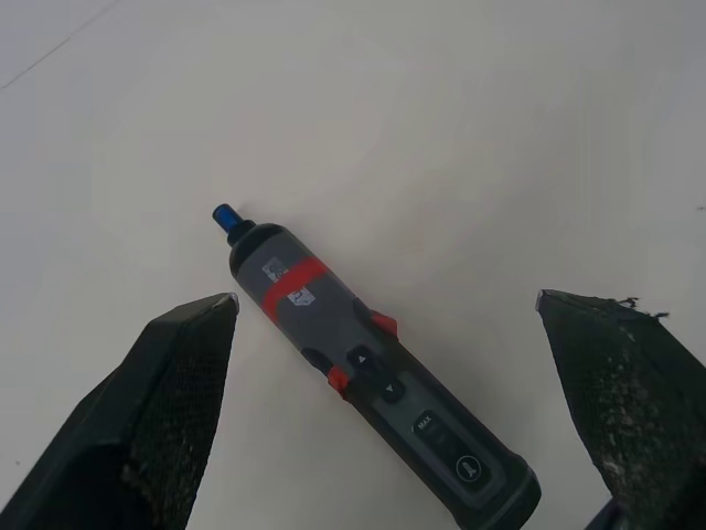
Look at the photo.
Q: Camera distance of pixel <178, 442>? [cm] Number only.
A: 6.8
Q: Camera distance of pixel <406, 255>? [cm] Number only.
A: 20.2
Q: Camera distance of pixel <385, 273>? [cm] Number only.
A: 20.1
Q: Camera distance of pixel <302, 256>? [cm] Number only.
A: 17.9
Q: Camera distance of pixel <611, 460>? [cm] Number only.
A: 7.4
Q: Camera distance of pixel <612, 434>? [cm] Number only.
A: 7.3
